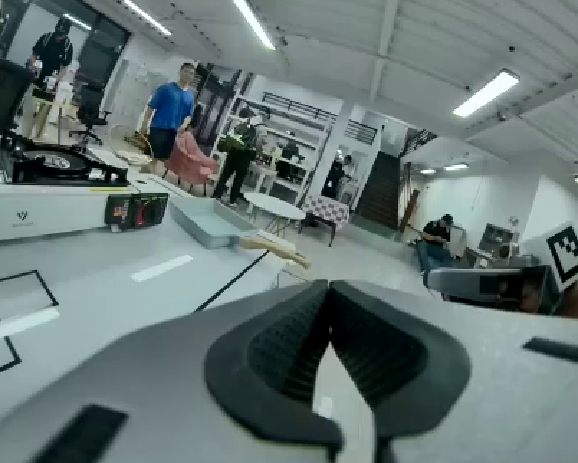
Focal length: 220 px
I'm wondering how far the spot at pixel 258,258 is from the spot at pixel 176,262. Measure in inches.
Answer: Roughly 7.4 in.
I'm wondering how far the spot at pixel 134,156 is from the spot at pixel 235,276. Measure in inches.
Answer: Roughly 93.3 in.
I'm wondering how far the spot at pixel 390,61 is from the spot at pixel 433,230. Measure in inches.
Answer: Roughly 126.5 in.
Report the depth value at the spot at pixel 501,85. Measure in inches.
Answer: Roughly 44.8 in.
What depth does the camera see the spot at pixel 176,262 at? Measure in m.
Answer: Roughly 0.377 m.
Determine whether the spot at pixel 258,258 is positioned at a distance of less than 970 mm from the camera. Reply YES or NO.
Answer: YES.
